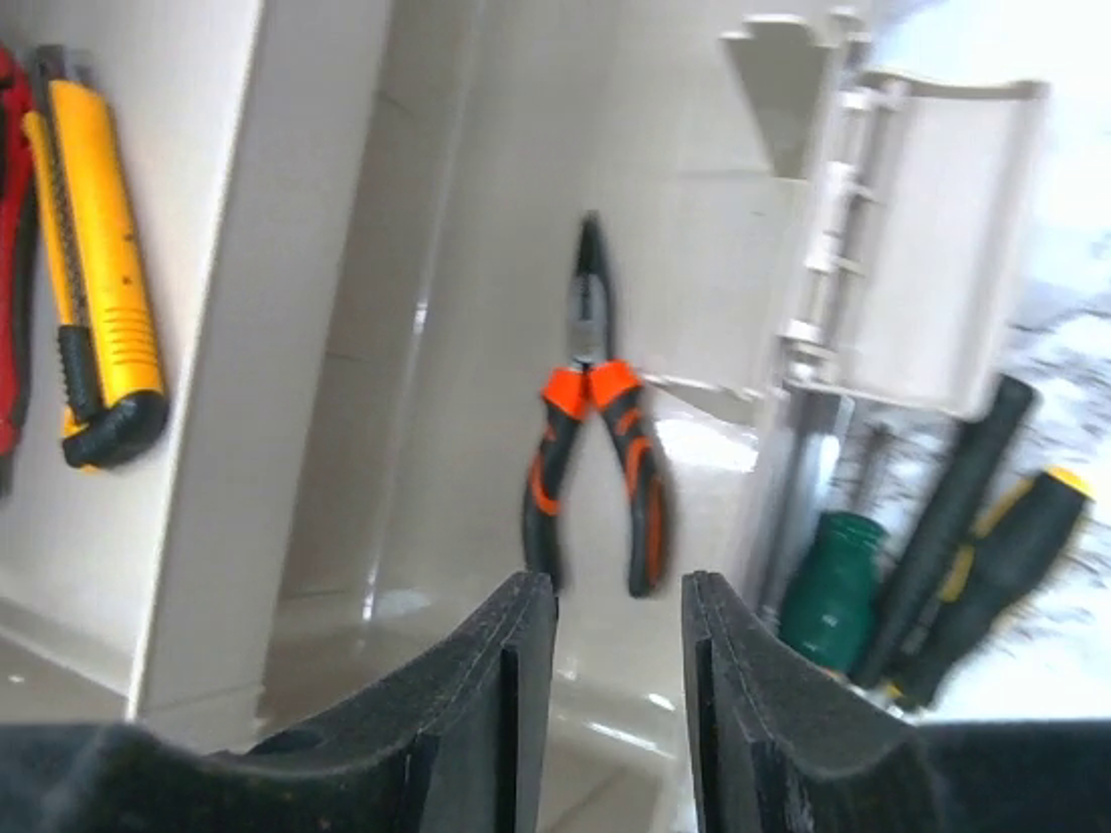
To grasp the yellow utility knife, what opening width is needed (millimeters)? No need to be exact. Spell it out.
twenty-nine millimetres
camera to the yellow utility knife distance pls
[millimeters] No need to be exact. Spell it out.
two hundred forty-four millimetres
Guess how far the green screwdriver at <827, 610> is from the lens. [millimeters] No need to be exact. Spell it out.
two hundred eighty-eight millimetres
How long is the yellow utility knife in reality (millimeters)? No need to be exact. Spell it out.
one hundred thirty-seven millimetres
